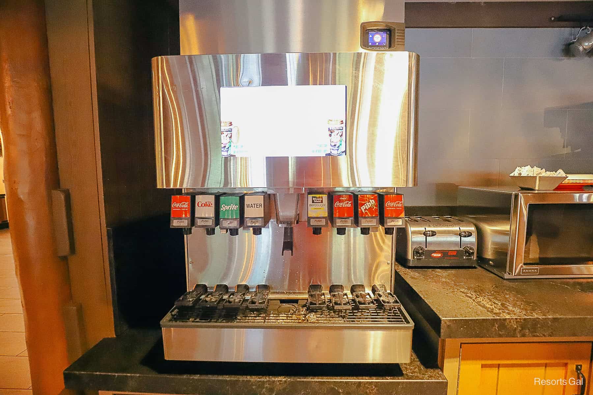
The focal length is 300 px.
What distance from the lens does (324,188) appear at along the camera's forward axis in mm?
1053

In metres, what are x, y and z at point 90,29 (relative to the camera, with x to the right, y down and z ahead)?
(-0.64, -0.52, 0.95)

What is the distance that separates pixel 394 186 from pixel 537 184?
62cm

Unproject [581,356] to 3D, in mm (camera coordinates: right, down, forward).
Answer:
(863, 483, 920)

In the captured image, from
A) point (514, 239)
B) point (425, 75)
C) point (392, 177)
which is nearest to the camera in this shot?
point (392, 177)

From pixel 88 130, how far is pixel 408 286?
3.98 ft

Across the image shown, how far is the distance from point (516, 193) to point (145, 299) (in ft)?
4.65

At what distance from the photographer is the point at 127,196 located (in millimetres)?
1095

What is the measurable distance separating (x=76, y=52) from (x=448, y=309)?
4.56ft

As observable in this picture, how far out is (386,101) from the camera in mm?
911

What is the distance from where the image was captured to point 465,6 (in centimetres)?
154

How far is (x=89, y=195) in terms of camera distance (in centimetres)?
99

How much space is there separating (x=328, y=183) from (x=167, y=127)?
1.73 feet

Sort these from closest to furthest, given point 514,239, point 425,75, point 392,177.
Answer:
point 392,177 → point 514,239 → point 425,75

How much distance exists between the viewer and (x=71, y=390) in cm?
102

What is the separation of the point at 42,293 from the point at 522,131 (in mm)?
2186

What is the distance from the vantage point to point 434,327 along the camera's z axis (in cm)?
90

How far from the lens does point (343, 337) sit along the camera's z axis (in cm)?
81

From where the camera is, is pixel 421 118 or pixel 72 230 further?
pixel 421 118

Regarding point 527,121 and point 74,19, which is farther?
point 527,121

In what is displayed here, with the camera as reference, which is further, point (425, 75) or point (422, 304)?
point (425, 75)

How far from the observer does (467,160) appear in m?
1.61

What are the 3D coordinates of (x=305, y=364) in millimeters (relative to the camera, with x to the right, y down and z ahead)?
(27, 491, 893)
